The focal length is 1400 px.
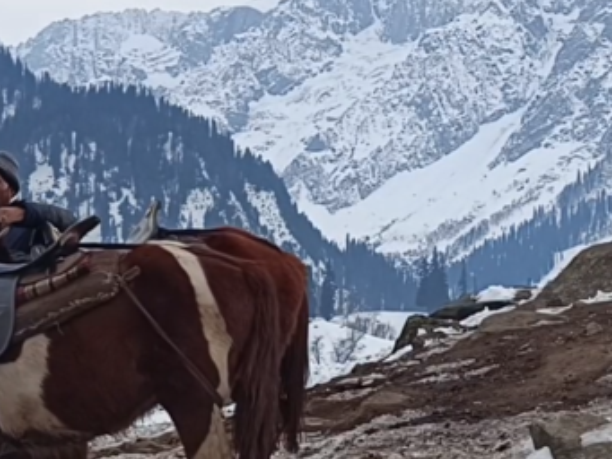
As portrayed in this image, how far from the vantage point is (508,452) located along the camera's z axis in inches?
362

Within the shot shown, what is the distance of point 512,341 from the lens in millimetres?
15258

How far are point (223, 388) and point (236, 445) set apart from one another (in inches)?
16.1

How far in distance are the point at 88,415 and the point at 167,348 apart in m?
0.53

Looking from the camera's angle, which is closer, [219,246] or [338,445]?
[219,246]

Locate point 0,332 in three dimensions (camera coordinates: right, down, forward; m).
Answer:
(-1.55, 0.52, 7.14)

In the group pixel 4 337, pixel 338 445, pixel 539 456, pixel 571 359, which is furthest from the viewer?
pixel 571 359

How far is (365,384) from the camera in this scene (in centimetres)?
1471

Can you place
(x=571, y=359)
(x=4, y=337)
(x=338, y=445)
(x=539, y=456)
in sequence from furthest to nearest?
(x=571, y=359), (x=338, y=445), (x=539, y=456), (x=4, y=337)

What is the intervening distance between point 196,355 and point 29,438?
0.99 m

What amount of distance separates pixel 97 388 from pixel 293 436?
4.63 ft

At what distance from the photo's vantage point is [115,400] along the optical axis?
7.20 m

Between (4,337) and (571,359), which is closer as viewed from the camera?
(4,337)

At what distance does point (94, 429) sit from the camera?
7274 mm

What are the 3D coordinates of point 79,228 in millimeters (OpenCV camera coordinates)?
(-1258, -5, 7822)

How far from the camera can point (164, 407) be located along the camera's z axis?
24.0 feet

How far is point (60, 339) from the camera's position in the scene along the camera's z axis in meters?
7.16

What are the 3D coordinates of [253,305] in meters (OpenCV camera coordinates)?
(-0.28, 0.41, 7.47)

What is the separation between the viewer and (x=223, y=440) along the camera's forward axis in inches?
287

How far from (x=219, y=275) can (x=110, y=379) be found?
2.56ft

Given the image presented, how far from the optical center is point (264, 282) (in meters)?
7.52

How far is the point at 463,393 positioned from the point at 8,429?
5980mm

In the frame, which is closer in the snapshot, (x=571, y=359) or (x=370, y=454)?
(x=370, y=454)
